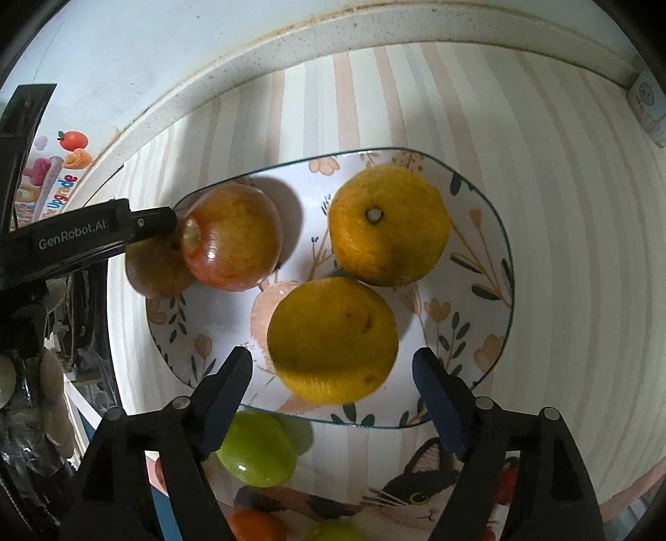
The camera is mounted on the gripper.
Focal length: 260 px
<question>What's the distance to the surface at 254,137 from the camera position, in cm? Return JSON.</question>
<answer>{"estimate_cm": 19.5}</answer>
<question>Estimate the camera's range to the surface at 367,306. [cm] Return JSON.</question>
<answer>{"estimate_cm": 10.5}</answer>
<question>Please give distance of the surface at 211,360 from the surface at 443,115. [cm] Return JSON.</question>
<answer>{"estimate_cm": 26.2}</answer>
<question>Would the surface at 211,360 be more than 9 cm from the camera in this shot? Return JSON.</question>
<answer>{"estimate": true}</answer>
